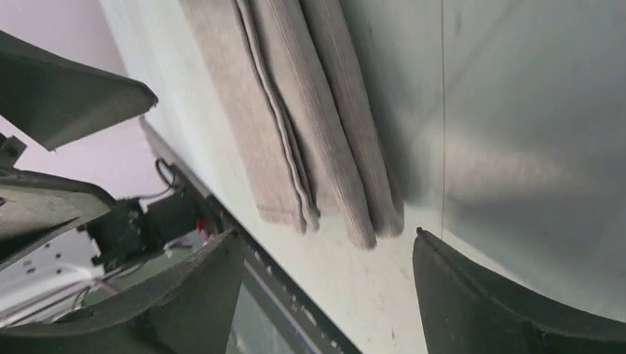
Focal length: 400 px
Q: How far back is point (6, 106) relative to point (337, 4), as seen by the camera?
A: 6.3 centimeters
Q: How far back is point (333, 248) relative to point (430, 141), as seen by the camera?
A: 11.1 centimeters
Q: How far back is point (231, 83) relative to point (310, 45), as seen by the camera?
A: 9.6 centimeters
Q: What is the depth value of point (93, 215)?
A: 16.6 centimeters
Q: Please determine how far apart point (337, 4) and point (6, 106) are.
A: 17.8 centimeters
Q: How far is point (333, 248) away from point (430, 141)?
A: 12.8 centimeters
